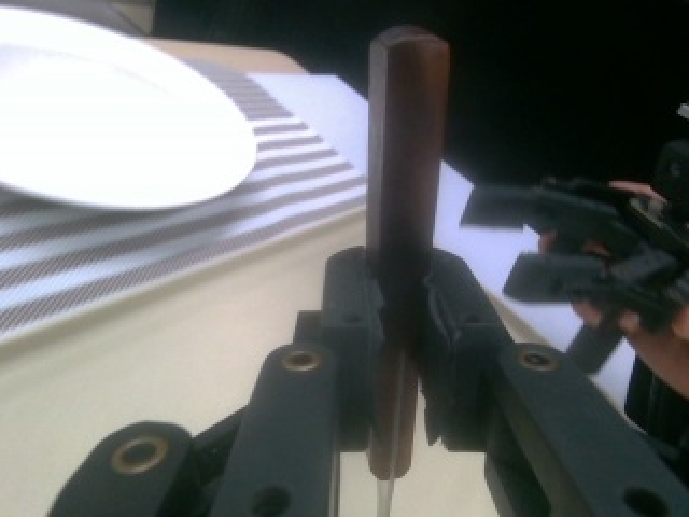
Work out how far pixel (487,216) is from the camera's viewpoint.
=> About 25.4 cm from the camera.
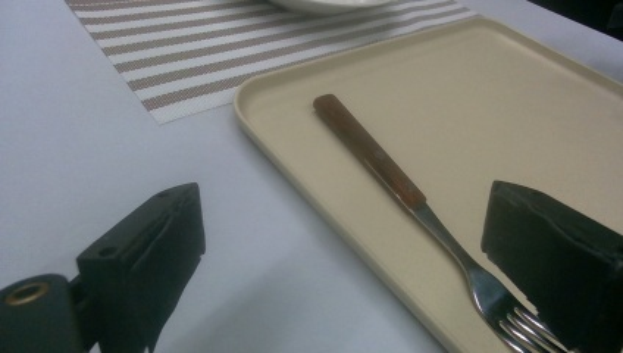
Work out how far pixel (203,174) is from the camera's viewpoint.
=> About 17.6 cm from the camera.
